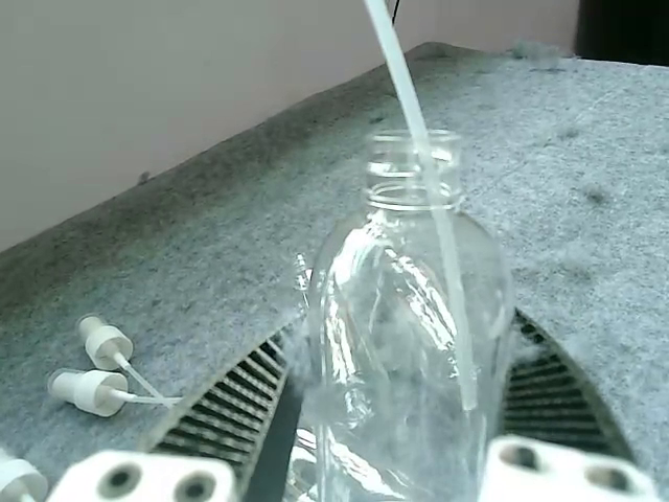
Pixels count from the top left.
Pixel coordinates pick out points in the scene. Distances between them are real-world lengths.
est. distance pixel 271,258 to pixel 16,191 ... 24.5cm
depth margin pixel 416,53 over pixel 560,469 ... 61.0cm
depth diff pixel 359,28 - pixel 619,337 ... 37.1cm
